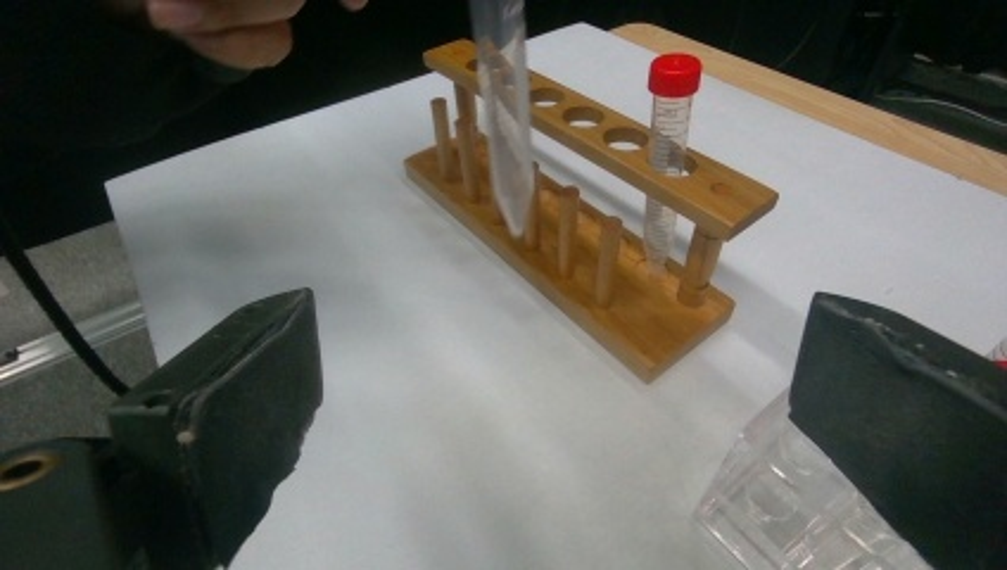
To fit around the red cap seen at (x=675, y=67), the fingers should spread 19 millimeters.
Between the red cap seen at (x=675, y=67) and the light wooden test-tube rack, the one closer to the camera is the red cap.
